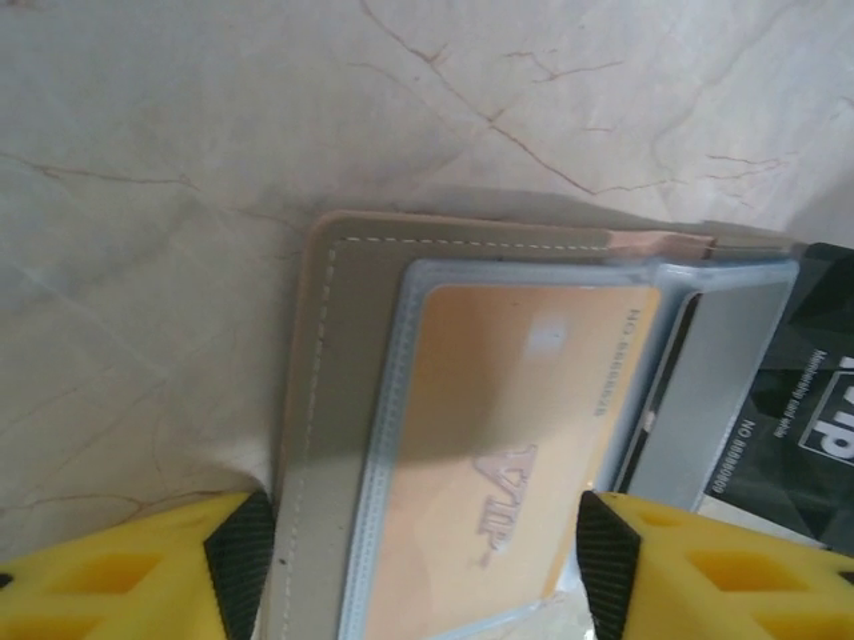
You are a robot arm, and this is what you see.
- In the camera image, is it false that the black card @ <801, 440> isn't on the tan card @ <507, 440>'s right?
- yes
- If the black card @ <801, 440> is to end up where the tan card @ <507, 440> is now, must it go right or left in the camera view?
- left
